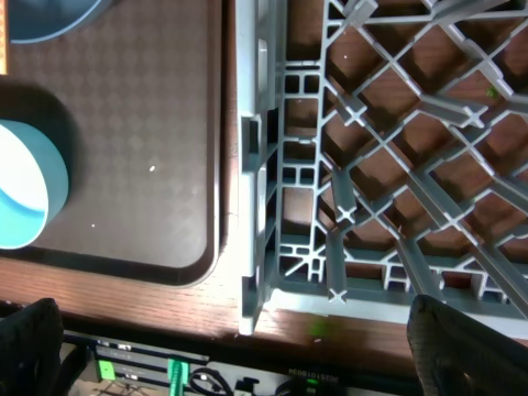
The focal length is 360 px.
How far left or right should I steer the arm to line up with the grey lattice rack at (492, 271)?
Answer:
17.5 centimetres right
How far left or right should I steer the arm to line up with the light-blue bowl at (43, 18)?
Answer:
15.0 centimetres left
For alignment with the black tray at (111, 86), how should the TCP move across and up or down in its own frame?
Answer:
9.8 centimetres left and 3.1 centimetres up
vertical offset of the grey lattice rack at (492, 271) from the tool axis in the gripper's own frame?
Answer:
7.1 centimetres down
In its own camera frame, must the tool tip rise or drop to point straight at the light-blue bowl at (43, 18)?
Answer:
Up
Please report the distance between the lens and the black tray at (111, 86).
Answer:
About 29.8 centimetres
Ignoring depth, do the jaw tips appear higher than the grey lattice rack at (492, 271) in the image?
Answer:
No
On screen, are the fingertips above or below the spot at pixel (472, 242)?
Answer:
Below
